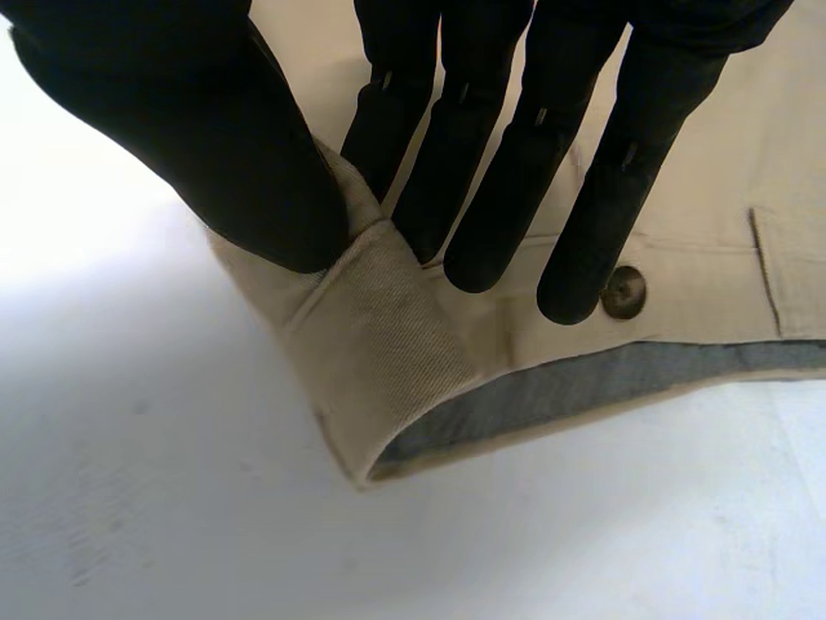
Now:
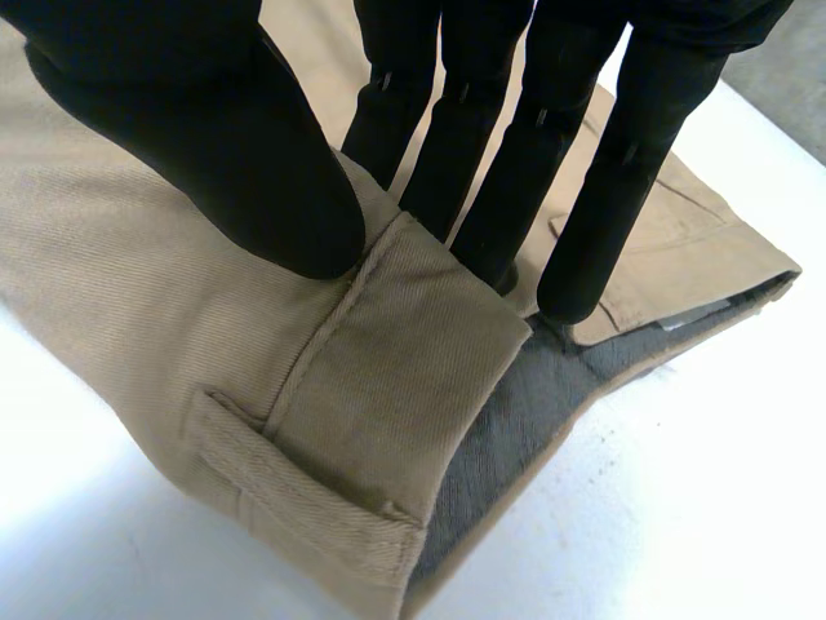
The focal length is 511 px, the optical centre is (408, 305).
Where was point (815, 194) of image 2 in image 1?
out of view
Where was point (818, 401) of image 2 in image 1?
out of view
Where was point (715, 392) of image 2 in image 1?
out of view
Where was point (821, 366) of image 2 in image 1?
out of view
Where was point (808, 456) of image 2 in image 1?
out of view
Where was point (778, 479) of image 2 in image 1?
out of view
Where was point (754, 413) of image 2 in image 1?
out of view
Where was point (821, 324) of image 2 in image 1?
out of view
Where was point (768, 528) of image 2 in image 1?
out of view
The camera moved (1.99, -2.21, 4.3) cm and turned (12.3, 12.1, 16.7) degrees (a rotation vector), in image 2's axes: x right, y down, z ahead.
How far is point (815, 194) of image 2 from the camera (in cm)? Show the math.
In image 1: out of view, so can't triangulate
Depth: about 46.3 cm
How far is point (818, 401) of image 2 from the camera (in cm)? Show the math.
In image 1: out of view, so can't triangulate
Depth: about 25.7 cm
